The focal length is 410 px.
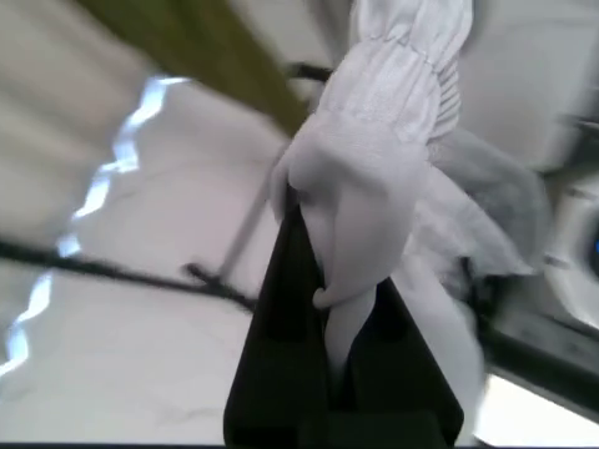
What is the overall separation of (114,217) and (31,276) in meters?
0.34

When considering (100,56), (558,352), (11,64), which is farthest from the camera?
(100,56)

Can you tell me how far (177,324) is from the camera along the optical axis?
1228 millimetres

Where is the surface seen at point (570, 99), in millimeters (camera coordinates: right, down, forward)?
(629, -291, 960)

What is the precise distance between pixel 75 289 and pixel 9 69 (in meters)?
0.73

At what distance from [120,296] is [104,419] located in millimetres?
382

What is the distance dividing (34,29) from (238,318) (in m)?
0.98

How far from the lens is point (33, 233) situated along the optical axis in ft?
4.29

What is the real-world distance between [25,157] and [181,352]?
0.76m

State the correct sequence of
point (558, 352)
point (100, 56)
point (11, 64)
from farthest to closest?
point (100, 56) → point (11, 64) → point (558, 352)

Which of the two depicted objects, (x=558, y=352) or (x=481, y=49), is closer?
(x=558, y=352)

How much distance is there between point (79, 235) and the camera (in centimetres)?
144.7

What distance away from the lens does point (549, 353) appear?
33.0cm

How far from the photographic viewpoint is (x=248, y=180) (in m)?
1.28

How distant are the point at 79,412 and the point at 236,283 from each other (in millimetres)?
675

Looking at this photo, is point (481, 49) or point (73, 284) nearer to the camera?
point (481, 49)

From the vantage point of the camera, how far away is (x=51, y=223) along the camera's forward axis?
53.77 inches

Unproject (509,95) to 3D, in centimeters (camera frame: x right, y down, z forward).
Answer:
(52.0, -32.0, 102.0)

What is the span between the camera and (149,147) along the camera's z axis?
144.9cm

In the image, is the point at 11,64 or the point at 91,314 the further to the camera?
the point at 91,314

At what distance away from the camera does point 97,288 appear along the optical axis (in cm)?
134.6

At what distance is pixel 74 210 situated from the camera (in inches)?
55.52

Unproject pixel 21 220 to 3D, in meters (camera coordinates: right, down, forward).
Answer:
(-0.907, -0.014, 1.270)
